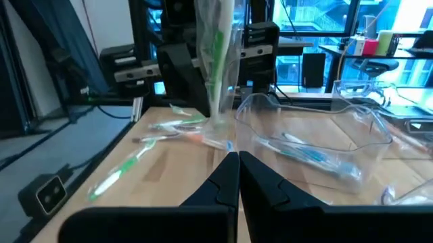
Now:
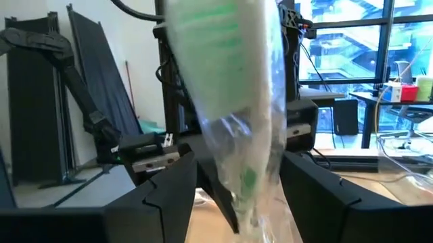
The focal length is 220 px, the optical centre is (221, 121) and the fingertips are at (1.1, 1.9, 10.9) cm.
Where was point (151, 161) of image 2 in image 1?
[131, 72]
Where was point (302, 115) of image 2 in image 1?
[266, 37]
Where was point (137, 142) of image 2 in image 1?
[116, 50]
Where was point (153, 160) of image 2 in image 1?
[134, 71]
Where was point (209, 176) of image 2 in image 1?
[185, 78]
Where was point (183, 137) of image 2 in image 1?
[161, 46]
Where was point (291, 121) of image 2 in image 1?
[257, 42]
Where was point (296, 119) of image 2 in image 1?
[261, 40]
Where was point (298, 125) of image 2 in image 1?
[262, 45]
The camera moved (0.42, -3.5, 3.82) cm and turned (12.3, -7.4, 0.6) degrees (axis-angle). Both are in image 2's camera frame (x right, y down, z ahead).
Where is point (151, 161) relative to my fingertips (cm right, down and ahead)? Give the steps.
Same point in image 1: (131, 72)
Lens distortion: small
Without the rotation = (131, 72) rotated by (-12.3, 7.4, -0.6) degrees = (164, 122)
Shift in y = 122 − 161 = -39 px
Pixels from centre = 122 − 121 = 1 px
Depth = (focal length × move down − pixels from centre × move ahead) / shift = (220 × (-3.5) − 1 × 3.82) / (-39) = (-770 − 3.82) / (-39) = -773.82 / (-39) = 19.8 cm
Right of the camera = (x − centre x) × depth / focal length = (151 − 221) × 19.8 / 220 = -6.3 cm
Down from the camera = (y − centre y) × depth / focal length = (161 − 121) × 19.8 / 220 = 3.6 cm
Offset = (right, down, depth) − fingertips = (-6.3, 3.6, 19.8) − (1.1, 1.9, 10.9) = (-7.4, 1.7, 8.9) cm
If I closed now, would that point be between the fingertips? no
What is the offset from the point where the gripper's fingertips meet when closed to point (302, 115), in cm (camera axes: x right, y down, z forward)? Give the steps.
Same point in image 1: (266, 37)
Lens distortion: small
Without the rotation = (266, 37) rotated by (-12.3, 7.4, -0.6) degrees = (293, 85)
Shift in y = 85 − 115 = -30 px
Pixels from centre = 85 − 121 = -36 px
Depth = (focal length × move down − pixels from centre × move ahead) / shift = (220 × (-3.5) − (-36) × 3.82) / (-30) = (-770 − (-137.52)) / (-30) = -632.48 / (-30) = 21.1 cm
Right of the camera ≈ 7.9 cm
Down from the camera ≈ -0.5 cm
Offset = (right, down, depth) − fingertips = (7.9, -0.5, 21.1) − (1.1, 1.9, 10.9) = (6.8, -2.4, 10.2) cm
If I closed now, would that point be between the fingertips? no
